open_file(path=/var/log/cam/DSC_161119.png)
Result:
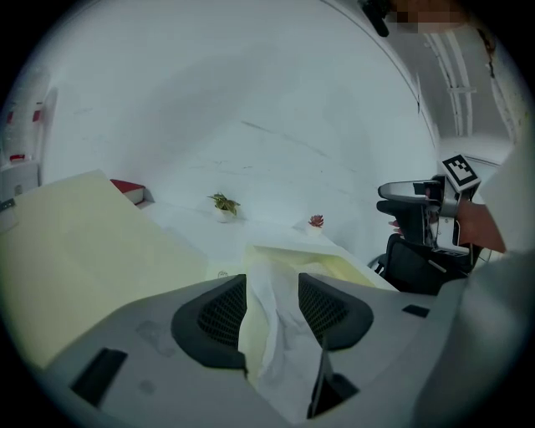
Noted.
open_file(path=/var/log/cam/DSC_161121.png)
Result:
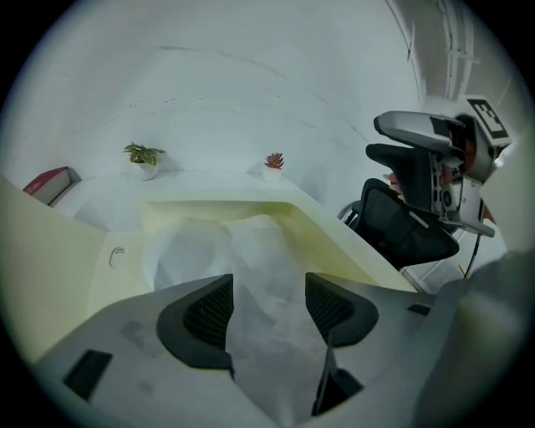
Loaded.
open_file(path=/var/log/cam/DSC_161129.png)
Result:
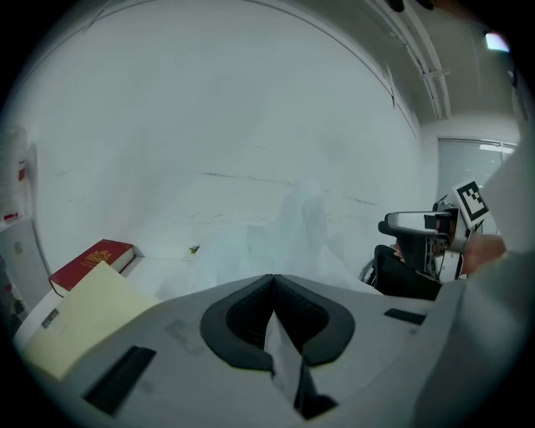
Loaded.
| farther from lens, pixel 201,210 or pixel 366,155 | pixel 366,155 |
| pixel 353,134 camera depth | 52.0 cm |
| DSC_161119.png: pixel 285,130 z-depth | 36.7 cm |
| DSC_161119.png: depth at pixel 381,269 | 74.6 cm |
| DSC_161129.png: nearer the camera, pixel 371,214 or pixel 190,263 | pixel 190,263 |
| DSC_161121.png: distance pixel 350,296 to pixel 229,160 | 38.2 cm |
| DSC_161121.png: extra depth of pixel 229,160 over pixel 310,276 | 25.1 cm |
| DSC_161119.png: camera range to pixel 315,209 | 50.0 cm |
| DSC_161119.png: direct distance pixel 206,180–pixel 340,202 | 54.0 cm |
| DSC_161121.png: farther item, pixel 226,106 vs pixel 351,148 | pixel 351,148 |
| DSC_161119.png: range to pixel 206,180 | 35.4 cm |
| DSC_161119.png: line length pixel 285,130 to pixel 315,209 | 32.1 cm |
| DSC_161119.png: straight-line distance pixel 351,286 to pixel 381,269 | 113.3 cm |
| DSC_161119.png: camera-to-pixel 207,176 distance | 35.0 cm |
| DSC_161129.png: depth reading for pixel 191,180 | 34.3 cm |
